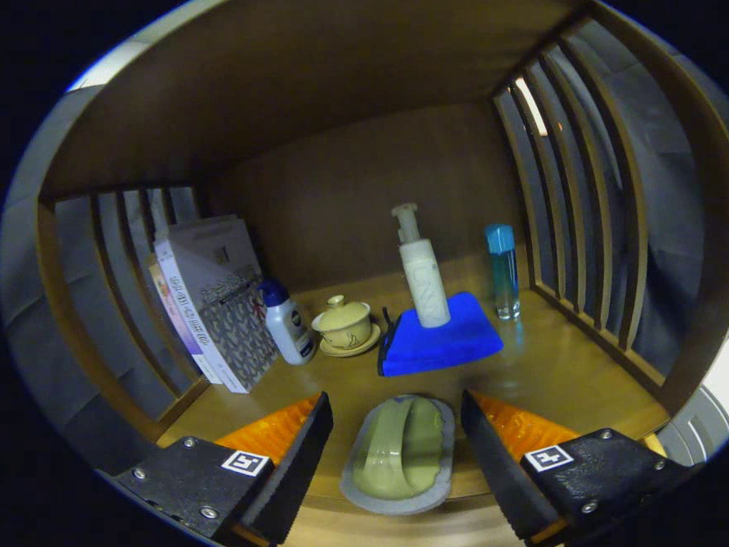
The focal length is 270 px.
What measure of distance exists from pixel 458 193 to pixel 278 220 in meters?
0.301

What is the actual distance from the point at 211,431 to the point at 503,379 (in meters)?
0.342

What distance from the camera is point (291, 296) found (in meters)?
0.482

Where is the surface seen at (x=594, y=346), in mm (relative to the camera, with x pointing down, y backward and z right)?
(90, -208, 248)

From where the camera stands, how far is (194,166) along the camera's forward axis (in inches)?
13.83

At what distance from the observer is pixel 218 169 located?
414mm

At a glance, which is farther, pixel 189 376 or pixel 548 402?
pixel 189 376

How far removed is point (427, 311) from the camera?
0.352 meters

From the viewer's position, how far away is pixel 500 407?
0.107 m

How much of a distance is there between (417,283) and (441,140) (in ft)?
0.856

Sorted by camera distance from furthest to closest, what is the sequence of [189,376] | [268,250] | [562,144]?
[268,250] > [189,376] > [562,144]

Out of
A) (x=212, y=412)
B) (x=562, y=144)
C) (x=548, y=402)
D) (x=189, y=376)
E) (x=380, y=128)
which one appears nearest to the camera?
(x=548, y=402)

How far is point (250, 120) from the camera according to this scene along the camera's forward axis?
10.76 inches

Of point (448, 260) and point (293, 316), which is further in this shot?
point (448, 260)

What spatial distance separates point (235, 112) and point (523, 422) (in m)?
0.391

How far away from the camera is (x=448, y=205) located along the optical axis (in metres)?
0.401

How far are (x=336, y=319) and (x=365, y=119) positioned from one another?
0.355m

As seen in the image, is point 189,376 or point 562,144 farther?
point 189,376

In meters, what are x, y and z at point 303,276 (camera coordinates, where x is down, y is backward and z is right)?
(0.006, -0.470, -0.107)

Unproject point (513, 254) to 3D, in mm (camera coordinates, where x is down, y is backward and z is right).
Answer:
(-29, -309, 188)

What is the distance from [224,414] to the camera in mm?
273

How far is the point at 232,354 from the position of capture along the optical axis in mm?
316

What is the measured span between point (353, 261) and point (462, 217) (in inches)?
7.62
